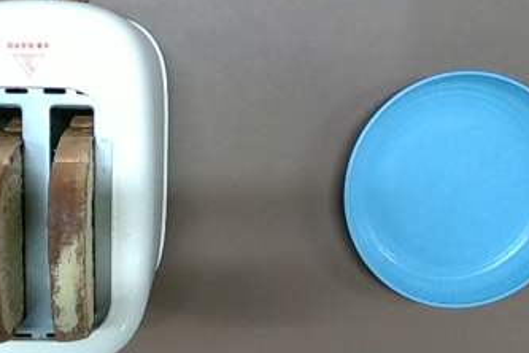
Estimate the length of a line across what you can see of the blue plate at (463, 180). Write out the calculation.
True span ≈ 19.8 cm
Opposite edges: (462, 72), (462, 306)
Span in the image = 306 - 72 = 234 px
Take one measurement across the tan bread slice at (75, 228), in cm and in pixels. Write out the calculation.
True span ≈ 2.1 cm
Opposite edges: (49, 229), (92, 228)
Span in the image = sqrt((92 - 49)^2 + (229 - 228)^2) = 43 px
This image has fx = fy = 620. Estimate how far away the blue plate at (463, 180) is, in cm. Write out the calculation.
Depth = focal length * true span / span in the image = 620 * 19.8 / 234 = 52.5 cm
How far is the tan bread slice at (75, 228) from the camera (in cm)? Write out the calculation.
Depth = focal length * true span / span in the image = 620 * 2.1 / 43 = 30.3 cm
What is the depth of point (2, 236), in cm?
31.5
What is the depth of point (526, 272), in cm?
52.0
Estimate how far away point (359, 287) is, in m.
0.54
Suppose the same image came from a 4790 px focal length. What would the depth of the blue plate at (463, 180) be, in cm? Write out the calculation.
Depth = focal length * true span / span in the image = 4790 * 19.8 / 234 = 405.3 cm
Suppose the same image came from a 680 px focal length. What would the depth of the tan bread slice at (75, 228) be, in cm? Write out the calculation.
Depth = focal length * true span / span in the image = 680 * 2.1 / 43 = 33.2 cm
